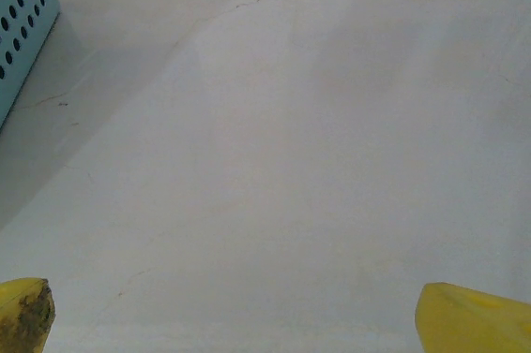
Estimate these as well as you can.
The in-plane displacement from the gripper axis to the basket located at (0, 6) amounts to 0.149 m left and 0.060 m up.
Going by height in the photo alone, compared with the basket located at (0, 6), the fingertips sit lower.
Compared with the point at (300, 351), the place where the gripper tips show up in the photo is higher.
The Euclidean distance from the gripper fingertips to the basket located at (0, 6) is 0.244 m.
